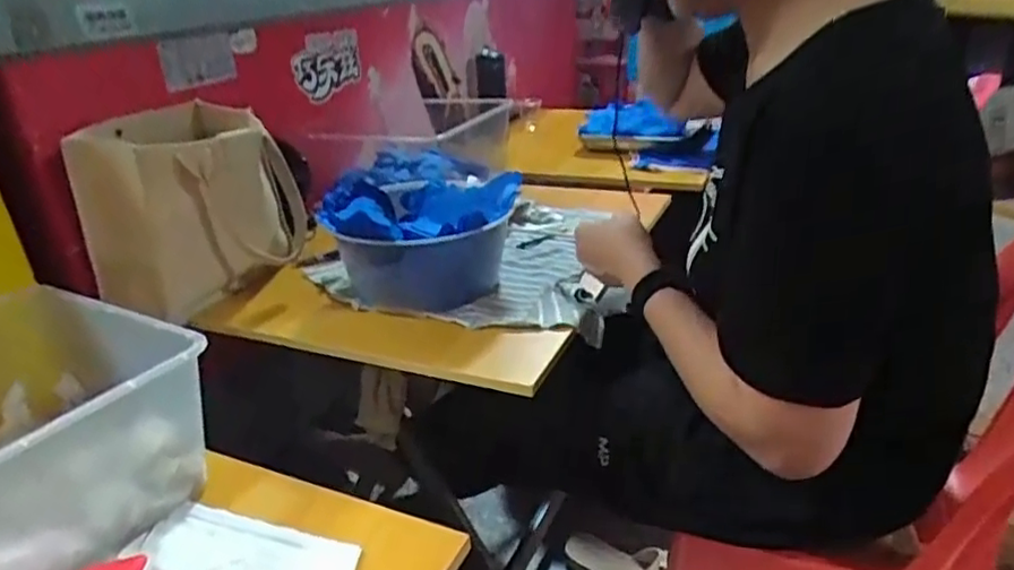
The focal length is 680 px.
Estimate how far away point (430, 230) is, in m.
0.791
